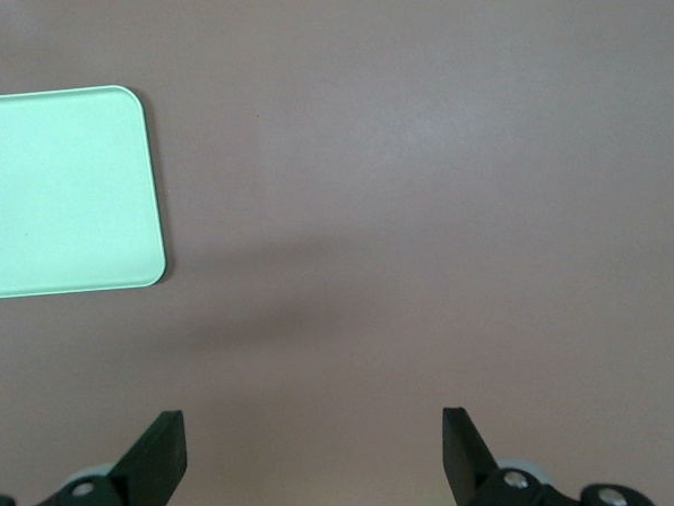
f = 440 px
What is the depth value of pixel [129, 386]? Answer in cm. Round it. 64
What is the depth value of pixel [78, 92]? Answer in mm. 570
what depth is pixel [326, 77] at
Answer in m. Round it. 0.56
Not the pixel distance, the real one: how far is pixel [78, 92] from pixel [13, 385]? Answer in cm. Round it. 44
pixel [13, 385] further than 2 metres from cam nope
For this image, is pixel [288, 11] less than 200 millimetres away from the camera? nope
